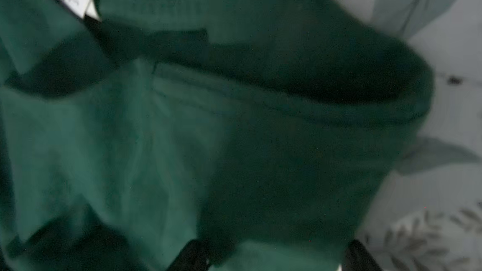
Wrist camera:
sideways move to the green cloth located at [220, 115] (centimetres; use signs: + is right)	-1.6
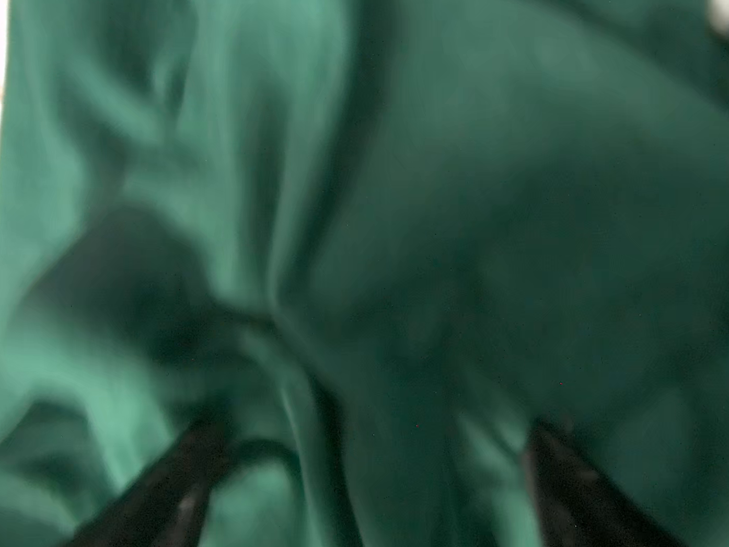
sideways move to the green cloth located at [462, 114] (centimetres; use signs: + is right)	2.2
